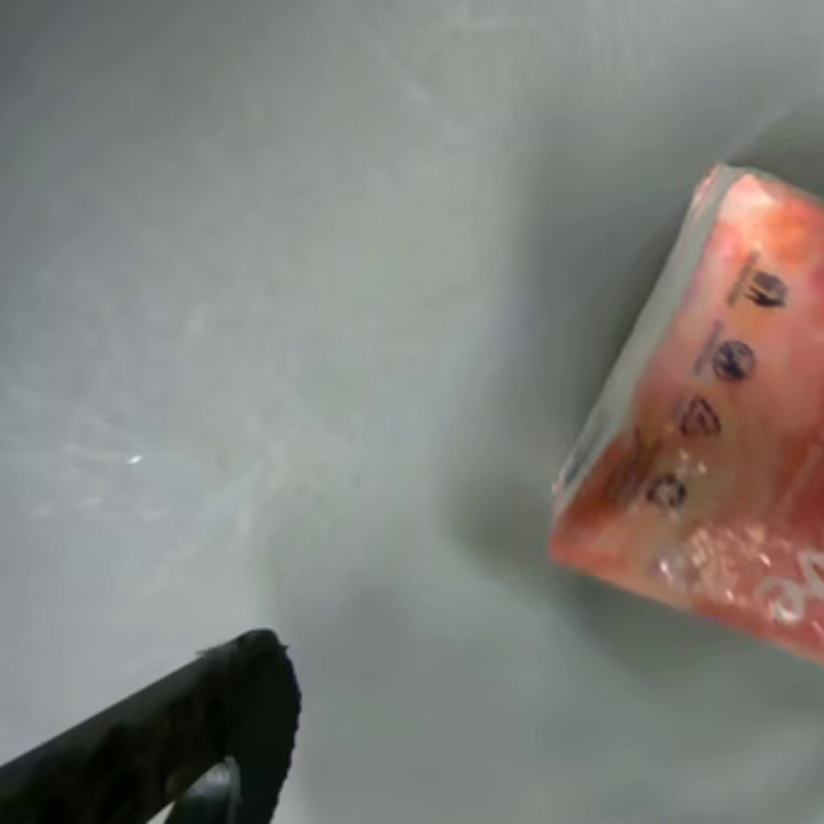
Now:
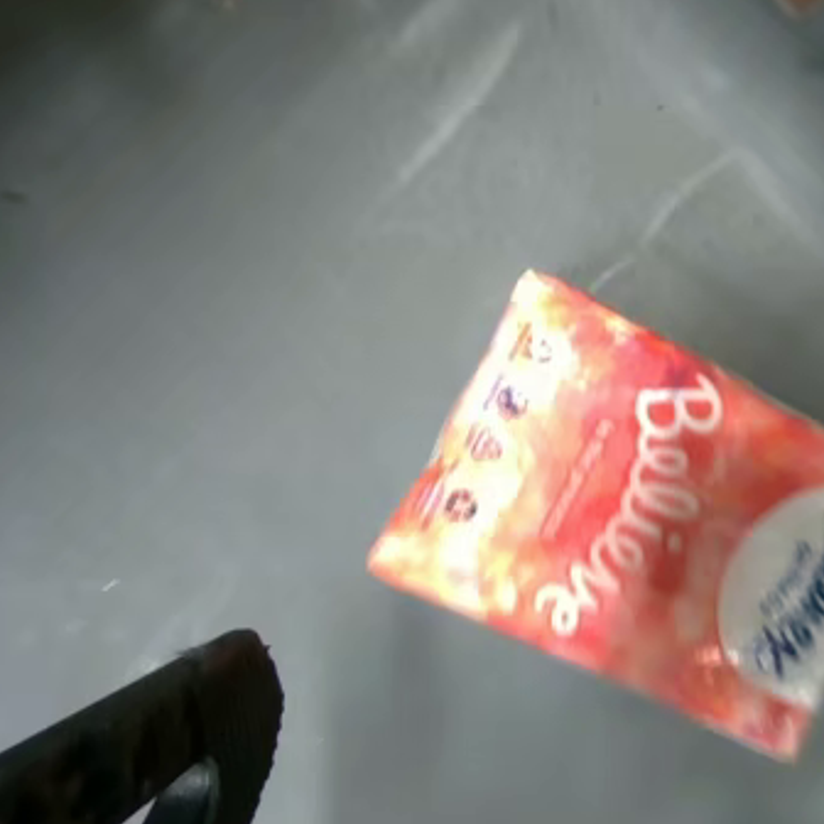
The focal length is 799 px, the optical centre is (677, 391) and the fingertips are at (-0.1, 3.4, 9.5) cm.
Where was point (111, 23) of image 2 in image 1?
out of view
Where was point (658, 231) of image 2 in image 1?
out of view
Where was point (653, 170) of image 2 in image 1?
out of view
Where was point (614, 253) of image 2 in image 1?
[789, 82]
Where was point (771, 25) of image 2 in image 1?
out of view
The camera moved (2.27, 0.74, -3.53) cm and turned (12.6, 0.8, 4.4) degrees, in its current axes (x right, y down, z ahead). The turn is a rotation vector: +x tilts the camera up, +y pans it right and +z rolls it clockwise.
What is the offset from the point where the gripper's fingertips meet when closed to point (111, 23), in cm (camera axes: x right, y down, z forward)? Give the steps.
In image 1: out of view, so can't triangulate
Depth ≈ 13.1 cm
Right of the camera = (x − centre x) × depth ÷ focal length = (111 − 677) × 13.1 ÷ 799 = -9.3 cm
Down from the camera = (y − centre y) × depth ÷ focal length = (23 − 391) × 13.1 ÷ 799 = -6.0 cm
Offset = (right, down, depth) − fingertips = (-9.3, -6.0, 13.1) − (-0.1, 3.4, 9.5) = (-9.2, -9.4, 3.6) cm
Between the fingers? no
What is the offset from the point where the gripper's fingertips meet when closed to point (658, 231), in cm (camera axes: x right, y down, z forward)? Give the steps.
In image 1: out of view, so can't triangulate
Depth ≈ 14.8 cm
Right of the camera = (x − centre x) × depth ÷ focal length = (658 − 677) × 14.8 ÷ 799 = -0.4 cm
Down from the camera = (y − centre y) × depth ÷ focal length = (231 − 391) × 14.8 ÷ 799 = -3.0 cm
Offset = (right, down, depth) − fingertips = (-0.4, -3.0, 14.8) − (-0.1, 3.4, 9.5) = (-0.3, -6.4, 5.3) cm
Between the fingers? no
